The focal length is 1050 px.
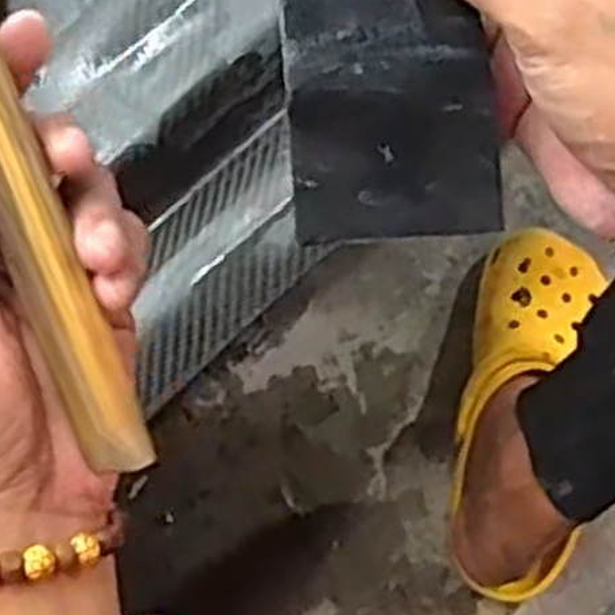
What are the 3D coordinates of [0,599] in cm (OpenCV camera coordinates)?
(-9.1, 8.6, 31.7)

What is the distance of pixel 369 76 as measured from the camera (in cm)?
34.1

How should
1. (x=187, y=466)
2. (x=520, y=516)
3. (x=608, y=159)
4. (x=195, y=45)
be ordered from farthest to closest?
(x=187, y=466)
(x=520, y=516)
(x=195, y=45)
(x=608, y=159)

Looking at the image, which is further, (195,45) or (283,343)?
(283,343)

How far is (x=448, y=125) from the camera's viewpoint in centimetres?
34.6

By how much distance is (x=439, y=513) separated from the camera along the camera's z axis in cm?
76.6

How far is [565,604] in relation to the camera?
751 millimetres

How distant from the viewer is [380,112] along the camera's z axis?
0.343m

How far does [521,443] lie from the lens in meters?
0.662

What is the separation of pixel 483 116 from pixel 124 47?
0.218m

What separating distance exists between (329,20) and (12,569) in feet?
0.641

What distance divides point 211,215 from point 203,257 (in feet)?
0.075

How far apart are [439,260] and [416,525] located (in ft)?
0.650

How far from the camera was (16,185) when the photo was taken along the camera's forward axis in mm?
299

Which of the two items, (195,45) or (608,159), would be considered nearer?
(608,159)

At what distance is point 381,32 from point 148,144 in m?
0.172

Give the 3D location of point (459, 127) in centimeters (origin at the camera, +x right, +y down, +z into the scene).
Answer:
(5.0, -6.0, 34.7)

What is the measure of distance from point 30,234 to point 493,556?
1.539 feet

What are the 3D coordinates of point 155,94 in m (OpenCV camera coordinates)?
(-0.072, -0.101, 0.489)

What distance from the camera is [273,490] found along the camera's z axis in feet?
2.524

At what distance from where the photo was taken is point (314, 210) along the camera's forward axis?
0.342 meters

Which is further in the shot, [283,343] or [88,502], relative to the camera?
[283,343]

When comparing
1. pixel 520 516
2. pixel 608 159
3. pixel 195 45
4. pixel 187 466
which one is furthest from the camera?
pixel 187 466
